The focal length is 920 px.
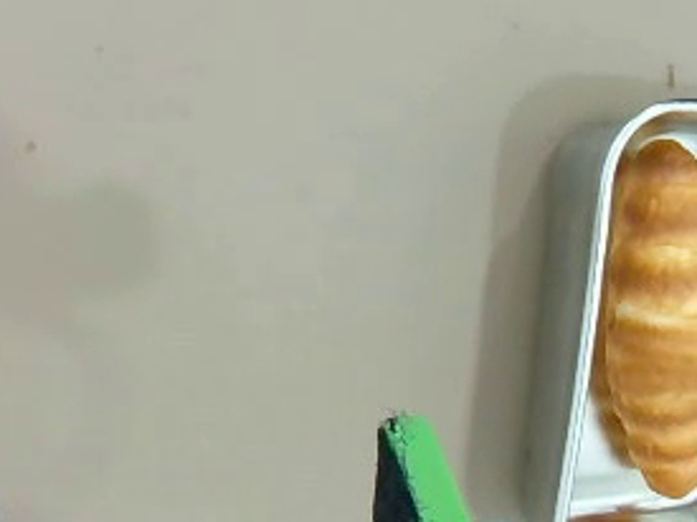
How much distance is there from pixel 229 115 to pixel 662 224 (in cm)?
16.2

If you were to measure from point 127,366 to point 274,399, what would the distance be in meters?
0.056

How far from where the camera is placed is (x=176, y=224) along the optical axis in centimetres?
31.7

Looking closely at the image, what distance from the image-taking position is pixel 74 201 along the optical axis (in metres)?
0.307

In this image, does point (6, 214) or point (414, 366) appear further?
point (414, 366)

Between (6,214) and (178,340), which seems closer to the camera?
(6,214)

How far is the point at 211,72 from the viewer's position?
0.311 meters

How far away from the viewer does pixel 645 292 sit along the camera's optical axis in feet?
1.085

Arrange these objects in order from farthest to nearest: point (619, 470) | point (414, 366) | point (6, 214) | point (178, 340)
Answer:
point (619, 470) > point (414, 366) > point (178, 340) > point (6, 214)

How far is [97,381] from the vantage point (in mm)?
320

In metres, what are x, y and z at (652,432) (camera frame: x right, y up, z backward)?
(0.122, -0.068, -0.350)

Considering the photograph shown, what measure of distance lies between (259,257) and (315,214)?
0.083ft

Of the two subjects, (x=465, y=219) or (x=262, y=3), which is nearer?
(x=262, y=3)

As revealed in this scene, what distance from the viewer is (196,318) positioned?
325mm

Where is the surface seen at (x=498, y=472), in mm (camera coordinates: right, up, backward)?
(63, -86, -369)

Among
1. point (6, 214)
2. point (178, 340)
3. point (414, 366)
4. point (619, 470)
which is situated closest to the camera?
point (6, 214)

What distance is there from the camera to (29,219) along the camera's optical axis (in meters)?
0.304

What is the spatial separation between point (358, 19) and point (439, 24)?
3.1 cm

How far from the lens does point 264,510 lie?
13.62 inches

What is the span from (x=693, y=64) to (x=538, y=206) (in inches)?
3.64

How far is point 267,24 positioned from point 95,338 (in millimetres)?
127

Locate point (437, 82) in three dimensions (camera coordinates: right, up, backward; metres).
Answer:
(0.033, 0.065, -0.333)

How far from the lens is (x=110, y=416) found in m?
0.324
